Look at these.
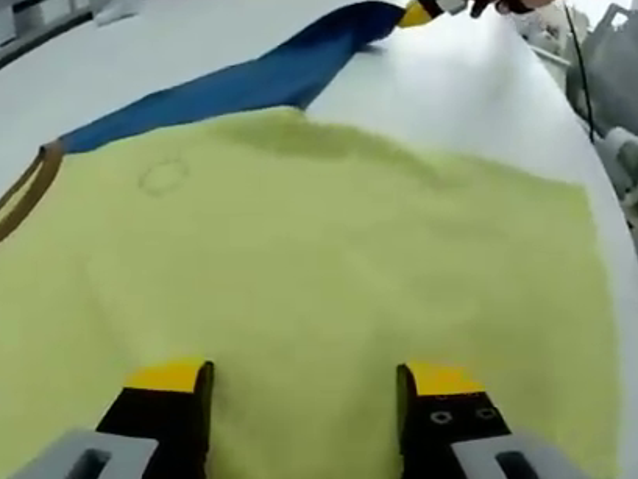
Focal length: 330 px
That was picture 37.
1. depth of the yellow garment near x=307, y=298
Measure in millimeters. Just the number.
142
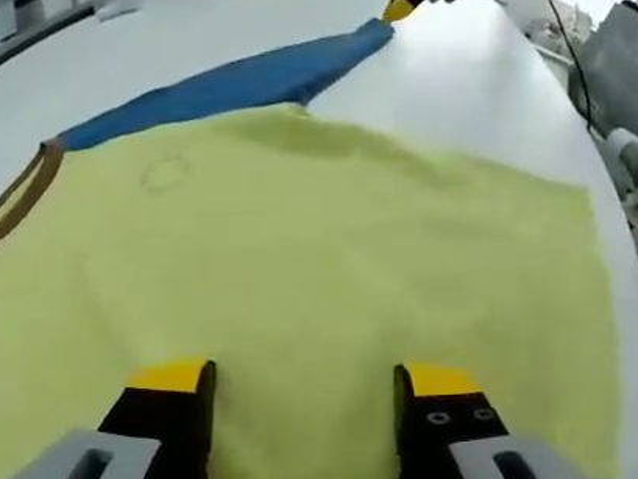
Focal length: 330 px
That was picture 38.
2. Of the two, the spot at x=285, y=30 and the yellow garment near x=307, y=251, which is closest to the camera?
yellow garment near x=307, y=251
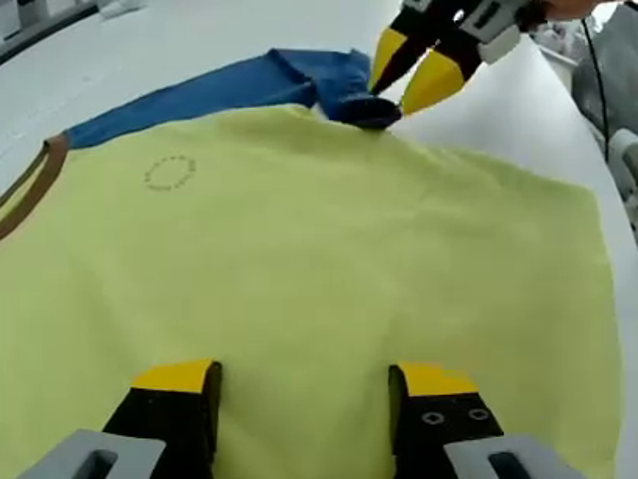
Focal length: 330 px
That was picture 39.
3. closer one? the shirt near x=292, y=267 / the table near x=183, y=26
shirt
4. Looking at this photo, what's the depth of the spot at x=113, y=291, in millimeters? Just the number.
134
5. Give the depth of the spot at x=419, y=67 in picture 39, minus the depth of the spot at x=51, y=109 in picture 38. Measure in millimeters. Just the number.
-73
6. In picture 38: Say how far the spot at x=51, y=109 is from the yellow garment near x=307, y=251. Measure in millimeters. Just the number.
330
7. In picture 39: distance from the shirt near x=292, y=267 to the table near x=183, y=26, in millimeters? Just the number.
488
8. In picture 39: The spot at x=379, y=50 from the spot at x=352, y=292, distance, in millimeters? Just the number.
164
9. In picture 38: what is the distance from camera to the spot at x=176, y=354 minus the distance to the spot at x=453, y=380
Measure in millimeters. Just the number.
26
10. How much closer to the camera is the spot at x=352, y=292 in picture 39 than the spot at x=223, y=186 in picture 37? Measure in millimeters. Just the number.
38
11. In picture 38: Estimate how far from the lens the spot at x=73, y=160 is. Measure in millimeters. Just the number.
190
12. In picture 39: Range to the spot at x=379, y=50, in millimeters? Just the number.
199
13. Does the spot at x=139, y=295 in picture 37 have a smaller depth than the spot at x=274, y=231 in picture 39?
Yep
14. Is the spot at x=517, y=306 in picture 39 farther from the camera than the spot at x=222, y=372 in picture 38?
Yep
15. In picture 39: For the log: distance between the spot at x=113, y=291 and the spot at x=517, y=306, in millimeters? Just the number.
196
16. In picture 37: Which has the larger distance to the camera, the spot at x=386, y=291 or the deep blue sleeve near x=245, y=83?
deep blue sleeve near x=245, y=83
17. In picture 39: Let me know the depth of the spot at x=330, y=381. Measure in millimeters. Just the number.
119
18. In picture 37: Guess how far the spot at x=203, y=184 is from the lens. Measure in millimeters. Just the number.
183
